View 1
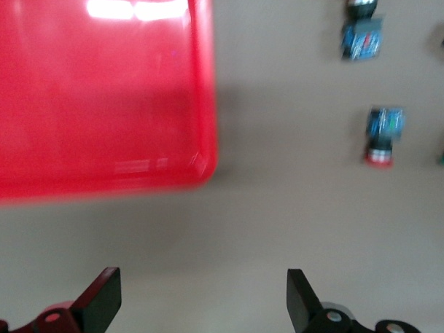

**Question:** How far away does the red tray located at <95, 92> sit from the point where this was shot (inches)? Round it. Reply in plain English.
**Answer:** About 13 inches.

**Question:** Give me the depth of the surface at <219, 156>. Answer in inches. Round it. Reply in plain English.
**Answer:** 15 inches or so.

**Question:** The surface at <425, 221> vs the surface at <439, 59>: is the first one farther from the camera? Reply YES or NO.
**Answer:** YES.

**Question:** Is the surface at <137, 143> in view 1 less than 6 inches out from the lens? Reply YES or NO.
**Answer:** NO.

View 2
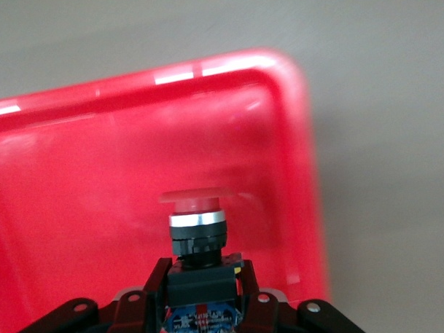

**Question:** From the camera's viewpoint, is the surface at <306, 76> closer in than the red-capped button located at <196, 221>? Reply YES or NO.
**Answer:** NO.

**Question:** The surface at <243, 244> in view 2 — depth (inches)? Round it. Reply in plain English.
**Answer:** About 11 inches.

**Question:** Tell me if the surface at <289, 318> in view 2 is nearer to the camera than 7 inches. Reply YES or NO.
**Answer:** YES.

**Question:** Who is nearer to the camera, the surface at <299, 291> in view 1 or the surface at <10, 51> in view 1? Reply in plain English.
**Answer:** The surface at <299, 291> in view 1, it seems.

